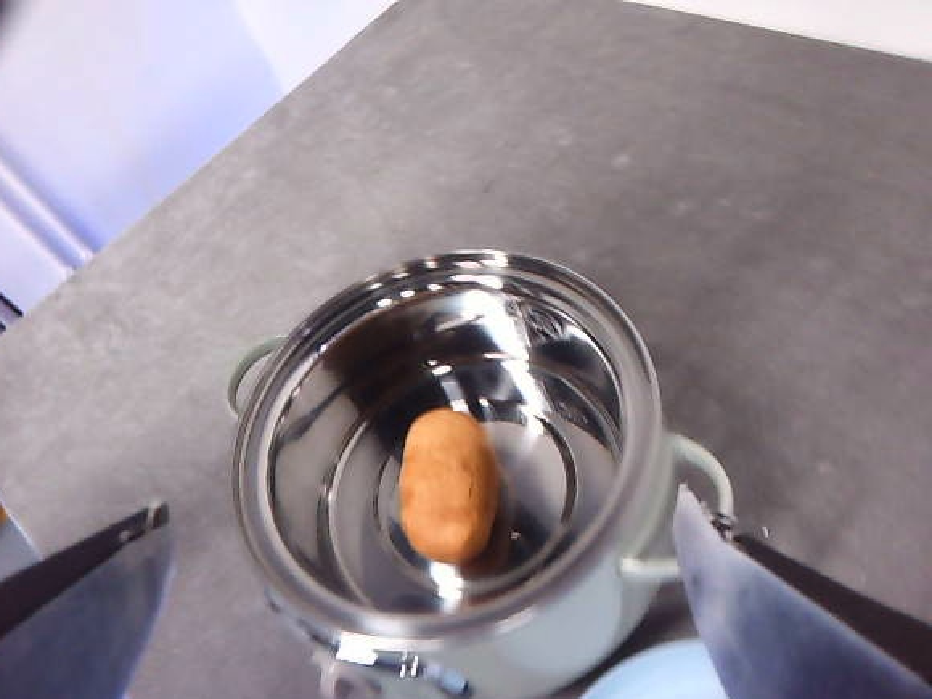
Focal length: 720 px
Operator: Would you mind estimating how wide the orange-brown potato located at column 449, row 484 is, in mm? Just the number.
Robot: 60
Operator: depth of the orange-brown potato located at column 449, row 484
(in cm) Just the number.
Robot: 39.9
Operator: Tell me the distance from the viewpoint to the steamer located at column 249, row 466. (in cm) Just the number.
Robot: 41.1
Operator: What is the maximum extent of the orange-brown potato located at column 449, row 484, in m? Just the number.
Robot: 0.090
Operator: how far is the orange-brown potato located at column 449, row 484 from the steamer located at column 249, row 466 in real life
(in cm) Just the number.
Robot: 11.4
